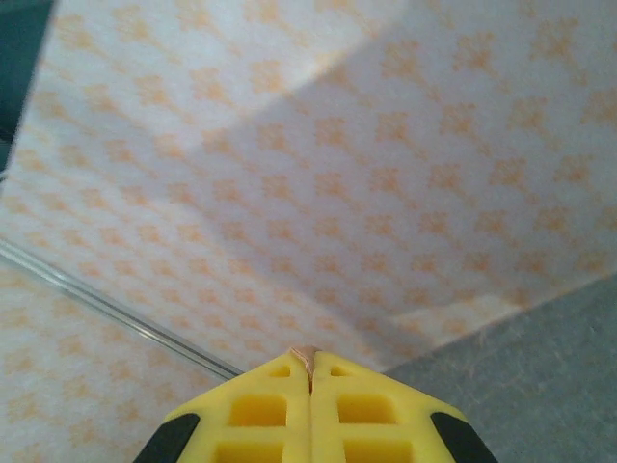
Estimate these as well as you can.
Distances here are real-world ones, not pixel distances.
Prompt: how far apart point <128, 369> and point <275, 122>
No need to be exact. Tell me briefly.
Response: About 70 centimetres, straight-line.

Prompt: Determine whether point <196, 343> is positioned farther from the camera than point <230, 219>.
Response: Yes

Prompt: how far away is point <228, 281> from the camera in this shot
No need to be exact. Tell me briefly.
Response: 83 centimetres, roughly.

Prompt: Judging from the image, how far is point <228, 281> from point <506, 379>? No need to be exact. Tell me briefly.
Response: About 58 centimetres apart.

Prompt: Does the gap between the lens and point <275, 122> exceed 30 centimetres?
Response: Yes

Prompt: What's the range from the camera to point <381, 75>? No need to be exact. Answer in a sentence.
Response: It's about 52 centimetres away.

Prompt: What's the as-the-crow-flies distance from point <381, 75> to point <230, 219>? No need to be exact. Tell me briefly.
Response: About 38 centimetres.

